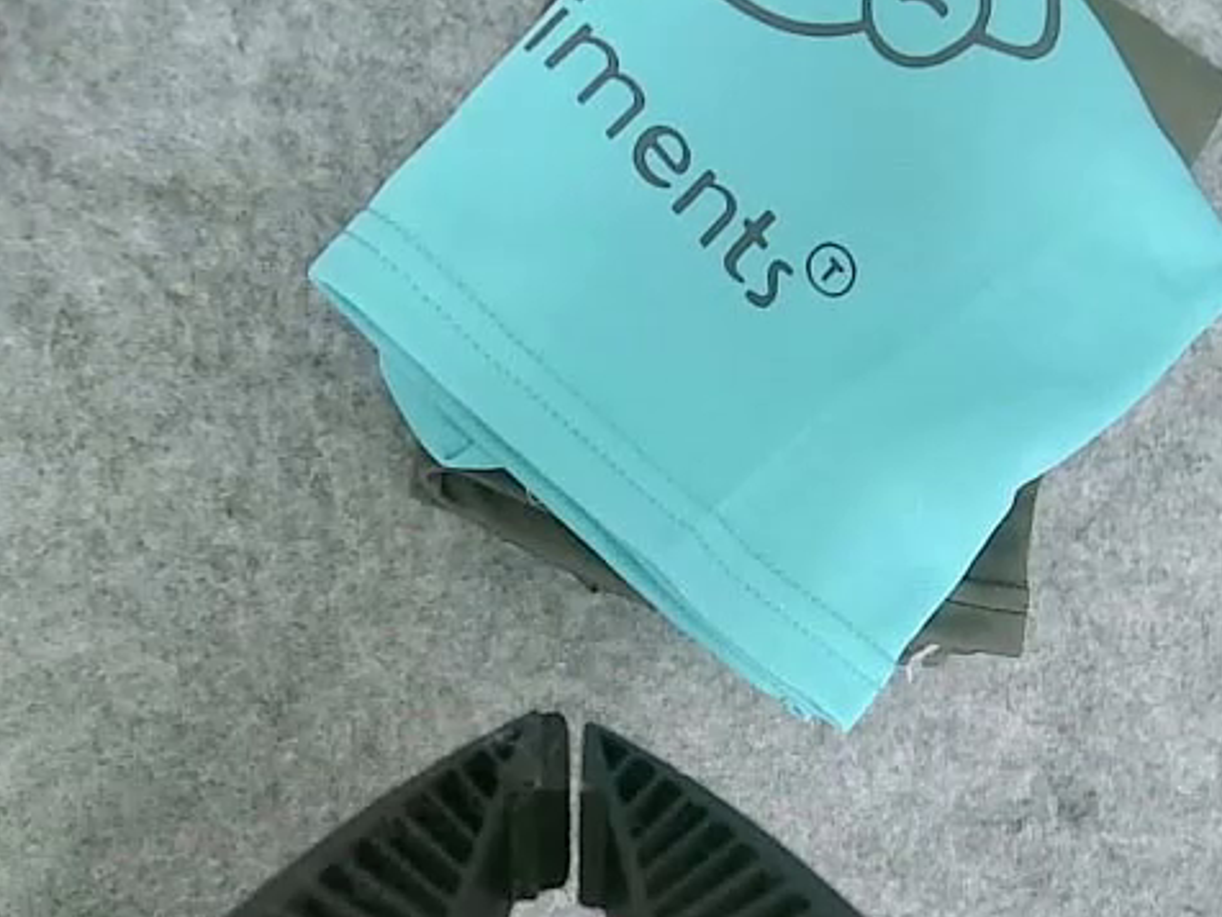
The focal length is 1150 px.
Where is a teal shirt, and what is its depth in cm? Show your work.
Pixel: (833, 330)
Edges: (538, 23), (1034, 474)
Size in pixels = sqrt((1034 - 538)^2 + (474 - 23)^2) = 670 px
True size ≈ 13.8 cm
Distance from the camera = focal length * true size / size in pixels = 1150 * 13.8 / 670 = 23.7 cm
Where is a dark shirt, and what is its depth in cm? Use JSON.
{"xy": [481, 489], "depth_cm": 24.2}
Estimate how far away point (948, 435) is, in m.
0.246
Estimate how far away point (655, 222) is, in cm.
23.6
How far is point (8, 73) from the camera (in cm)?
23.8
